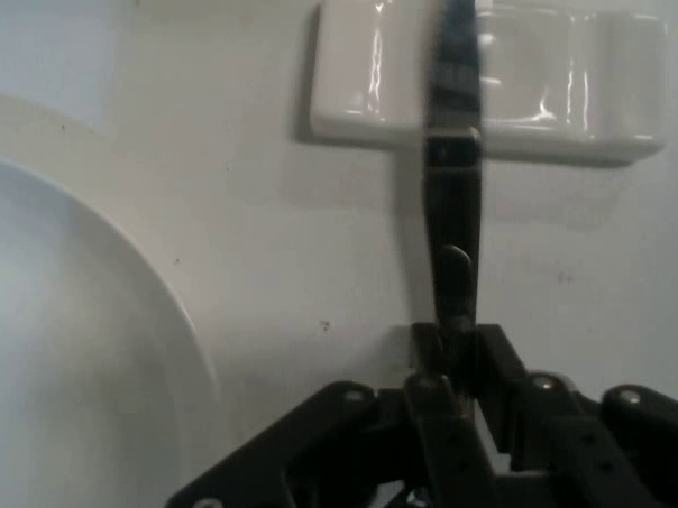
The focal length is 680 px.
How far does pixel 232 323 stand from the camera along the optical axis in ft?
0.696

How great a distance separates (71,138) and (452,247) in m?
0.123

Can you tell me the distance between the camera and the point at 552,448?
113 mm

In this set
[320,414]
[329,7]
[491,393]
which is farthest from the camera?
[329,7]

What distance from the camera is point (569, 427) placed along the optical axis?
0.114m

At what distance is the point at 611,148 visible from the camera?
201mm

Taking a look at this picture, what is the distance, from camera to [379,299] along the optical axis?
21.4 cm

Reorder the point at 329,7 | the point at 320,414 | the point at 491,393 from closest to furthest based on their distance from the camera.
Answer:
the point at 320,414, the point at 491,393, the point at 329,7

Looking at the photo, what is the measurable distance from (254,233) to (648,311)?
0.126 meters

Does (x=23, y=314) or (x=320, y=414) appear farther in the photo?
(x=23, y=314)

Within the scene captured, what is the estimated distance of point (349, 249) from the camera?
214 mm

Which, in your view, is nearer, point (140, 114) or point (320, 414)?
point (320, 414)

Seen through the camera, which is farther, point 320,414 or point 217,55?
point 217,55

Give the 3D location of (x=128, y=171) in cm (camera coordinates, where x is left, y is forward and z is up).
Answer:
(6.6, 21.2, 2.6)

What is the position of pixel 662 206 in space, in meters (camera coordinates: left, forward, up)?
(-0.102, 0.216, 0.015)

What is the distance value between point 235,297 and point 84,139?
68 mm

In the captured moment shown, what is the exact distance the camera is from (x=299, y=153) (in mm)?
214

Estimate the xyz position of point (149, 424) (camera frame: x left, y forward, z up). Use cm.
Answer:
(5.6, 20.3, -5.1)

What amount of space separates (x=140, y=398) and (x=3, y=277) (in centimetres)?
5.5

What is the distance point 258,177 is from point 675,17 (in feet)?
0.465

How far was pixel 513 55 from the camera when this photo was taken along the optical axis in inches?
7.80

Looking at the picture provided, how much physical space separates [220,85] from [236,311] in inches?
2.81

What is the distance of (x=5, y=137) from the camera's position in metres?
0.211
